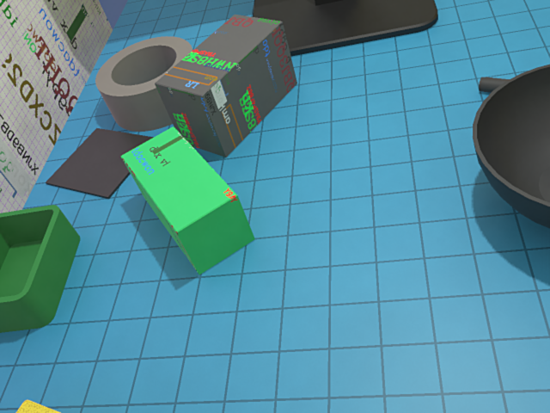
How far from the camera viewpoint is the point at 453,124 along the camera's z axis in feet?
1.719

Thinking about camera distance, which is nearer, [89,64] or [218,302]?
[218,302]

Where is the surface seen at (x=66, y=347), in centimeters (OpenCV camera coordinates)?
(-16.4, 11.0, 45.2)

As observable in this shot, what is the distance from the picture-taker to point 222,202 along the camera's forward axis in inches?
17.43

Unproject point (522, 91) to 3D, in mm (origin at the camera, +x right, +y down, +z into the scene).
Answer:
(197, -92, 460)

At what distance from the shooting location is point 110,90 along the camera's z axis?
61.3 centimetres

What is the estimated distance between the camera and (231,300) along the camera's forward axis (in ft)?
1.462

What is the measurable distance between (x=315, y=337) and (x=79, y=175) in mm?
327

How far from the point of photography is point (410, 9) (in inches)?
25.84

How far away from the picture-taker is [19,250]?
0.539 meters

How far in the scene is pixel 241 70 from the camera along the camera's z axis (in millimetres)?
545

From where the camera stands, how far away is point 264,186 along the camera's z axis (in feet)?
1.726

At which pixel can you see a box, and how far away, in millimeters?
(229, 83), 537 millimeters

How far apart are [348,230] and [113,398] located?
0.218 m

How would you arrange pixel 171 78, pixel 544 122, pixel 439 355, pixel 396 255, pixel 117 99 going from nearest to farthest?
pixel 439 355
pixel 396 255
pixel 544 122
pixel 171 78
pixel 117 99

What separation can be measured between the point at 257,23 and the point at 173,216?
0.243m

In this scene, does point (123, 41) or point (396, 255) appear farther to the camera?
point (123, 41)

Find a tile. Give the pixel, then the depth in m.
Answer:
[97,163], 0.605 m

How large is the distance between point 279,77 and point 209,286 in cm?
24.6
